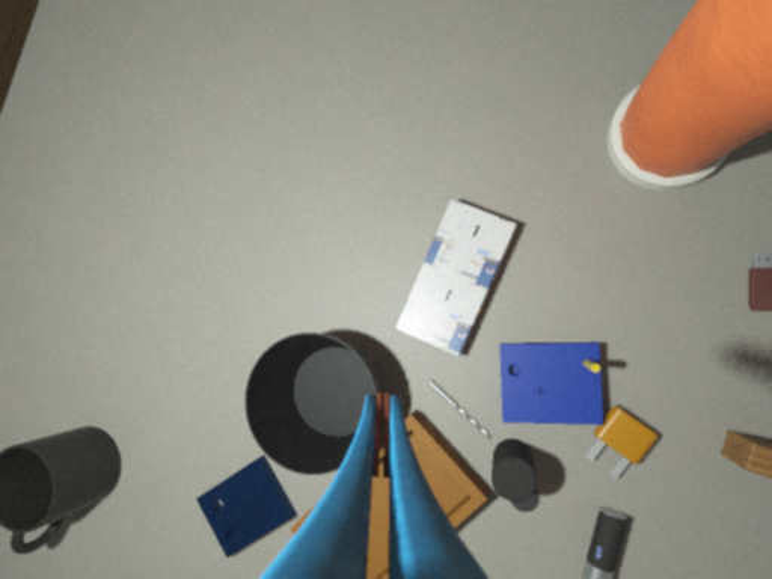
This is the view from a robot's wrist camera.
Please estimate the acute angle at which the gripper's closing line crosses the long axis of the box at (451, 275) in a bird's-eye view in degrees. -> 68
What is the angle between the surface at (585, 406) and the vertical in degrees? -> 90
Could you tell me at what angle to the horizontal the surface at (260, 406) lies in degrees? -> 80
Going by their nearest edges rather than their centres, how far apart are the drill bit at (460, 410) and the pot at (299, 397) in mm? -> 43
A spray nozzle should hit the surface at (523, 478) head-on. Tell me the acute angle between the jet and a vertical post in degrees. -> 0
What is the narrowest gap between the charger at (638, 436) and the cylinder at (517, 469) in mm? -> 41
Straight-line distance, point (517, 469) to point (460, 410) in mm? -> 79
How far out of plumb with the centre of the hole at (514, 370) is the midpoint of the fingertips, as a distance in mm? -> 46
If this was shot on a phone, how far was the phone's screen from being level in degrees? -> 14
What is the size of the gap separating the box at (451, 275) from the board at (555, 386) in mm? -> 27
